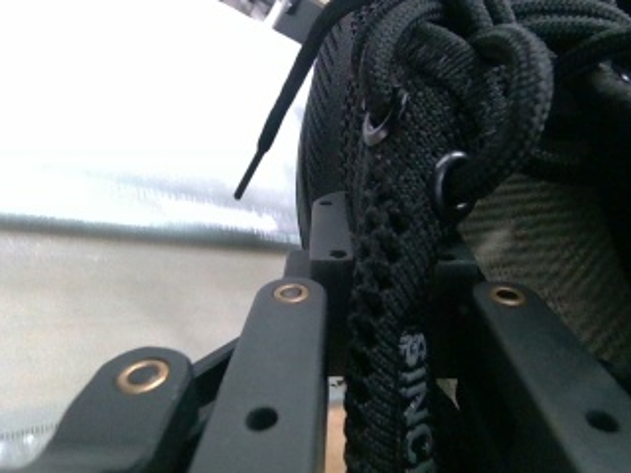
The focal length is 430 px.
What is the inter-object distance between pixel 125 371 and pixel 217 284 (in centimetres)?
35.4

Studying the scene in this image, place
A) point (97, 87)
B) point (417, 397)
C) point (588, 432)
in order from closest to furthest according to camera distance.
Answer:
1. point (588, 432)
2. point (417, 397)
3. point (97, 87)

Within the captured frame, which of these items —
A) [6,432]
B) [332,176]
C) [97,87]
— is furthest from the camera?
[97,87]

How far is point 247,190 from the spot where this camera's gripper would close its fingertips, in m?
0.449

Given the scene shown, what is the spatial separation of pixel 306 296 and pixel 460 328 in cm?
3.0

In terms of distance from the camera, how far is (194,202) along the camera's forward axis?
1.545ft

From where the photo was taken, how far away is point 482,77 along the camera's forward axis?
0.077 meters

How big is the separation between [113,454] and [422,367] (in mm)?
49

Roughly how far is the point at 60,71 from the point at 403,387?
0.553 m

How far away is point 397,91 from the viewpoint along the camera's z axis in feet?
0.264

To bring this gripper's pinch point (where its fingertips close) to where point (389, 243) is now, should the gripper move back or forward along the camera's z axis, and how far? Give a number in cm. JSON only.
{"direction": "back", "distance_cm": 3.2}

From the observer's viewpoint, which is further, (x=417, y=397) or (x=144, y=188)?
(x=144, y=188)

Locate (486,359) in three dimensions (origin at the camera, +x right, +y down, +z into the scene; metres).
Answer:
(0.028, 0.020, 0.069)

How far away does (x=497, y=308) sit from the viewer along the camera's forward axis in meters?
0.072

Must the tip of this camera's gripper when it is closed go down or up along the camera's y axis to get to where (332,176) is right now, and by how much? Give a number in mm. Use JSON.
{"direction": "up", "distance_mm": 21}

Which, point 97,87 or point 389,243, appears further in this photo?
point 97,87

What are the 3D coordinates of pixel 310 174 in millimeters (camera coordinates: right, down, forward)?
(-1, -23, 158)

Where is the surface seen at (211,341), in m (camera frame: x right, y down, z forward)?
(-0.085, 0.088, 0.362)

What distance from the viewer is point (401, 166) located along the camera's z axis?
0.262ft

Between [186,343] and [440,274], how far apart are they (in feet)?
1.000

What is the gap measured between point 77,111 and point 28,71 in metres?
0.063

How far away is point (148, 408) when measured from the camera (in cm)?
5.5

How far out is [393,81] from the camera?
0.268 ft

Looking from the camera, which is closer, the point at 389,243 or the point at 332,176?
the point at 389,243

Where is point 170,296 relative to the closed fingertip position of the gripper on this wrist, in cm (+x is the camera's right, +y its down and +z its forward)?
(-14.0, 4.9, 26.1)

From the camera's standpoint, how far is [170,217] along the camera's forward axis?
434 millimetres

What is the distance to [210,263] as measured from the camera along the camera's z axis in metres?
0.423
